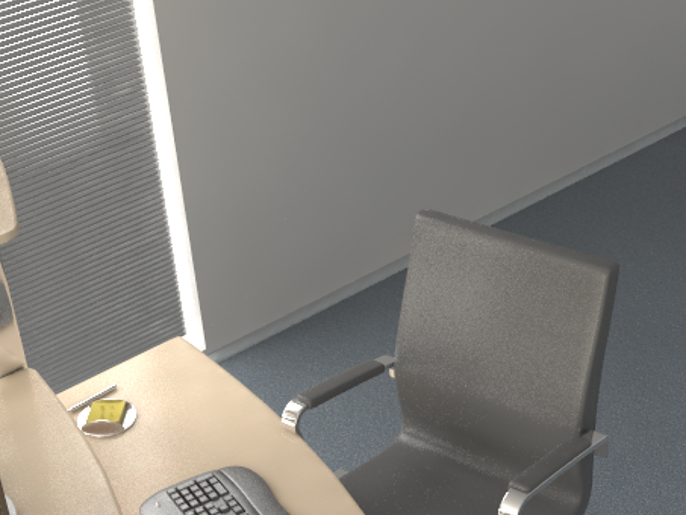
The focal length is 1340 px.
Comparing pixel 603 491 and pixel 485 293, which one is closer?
pixel 485 293

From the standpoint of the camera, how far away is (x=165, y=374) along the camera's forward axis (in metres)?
3.10

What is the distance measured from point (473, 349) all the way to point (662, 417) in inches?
49.3

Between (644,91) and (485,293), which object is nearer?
(485,293)

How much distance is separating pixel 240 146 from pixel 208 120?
0.16 meters

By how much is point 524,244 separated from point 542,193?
7.78 feet

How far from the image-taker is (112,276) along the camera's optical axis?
4.13 meters

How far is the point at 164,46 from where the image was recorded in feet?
12.7

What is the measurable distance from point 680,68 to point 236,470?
3.42m

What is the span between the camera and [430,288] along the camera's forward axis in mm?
3018

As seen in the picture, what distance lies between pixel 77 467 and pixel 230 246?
1.78 metres

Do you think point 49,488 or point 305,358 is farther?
point 305,358

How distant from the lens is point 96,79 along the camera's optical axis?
12.6 feet

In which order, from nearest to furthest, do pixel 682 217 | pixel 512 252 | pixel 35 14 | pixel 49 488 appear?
pixel 49 488, pixel 512 252, pixel 35 14, pixel 682 217

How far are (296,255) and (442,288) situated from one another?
1.55 metres

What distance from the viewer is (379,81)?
4460mm

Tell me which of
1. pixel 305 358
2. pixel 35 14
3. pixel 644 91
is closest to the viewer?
pixel 35 14

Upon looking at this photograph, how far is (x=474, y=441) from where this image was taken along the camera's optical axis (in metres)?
3.09

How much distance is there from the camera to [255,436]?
288 cm

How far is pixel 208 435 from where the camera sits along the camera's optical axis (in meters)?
2.89

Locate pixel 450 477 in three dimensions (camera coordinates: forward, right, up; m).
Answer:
(3.07, 0.25, -0.50)

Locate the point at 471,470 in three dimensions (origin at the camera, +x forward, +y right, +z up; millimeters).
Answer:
(3093, 295, -489)

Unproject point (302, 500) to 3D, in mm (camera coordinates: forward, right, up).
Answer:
(2689, -82, -487)
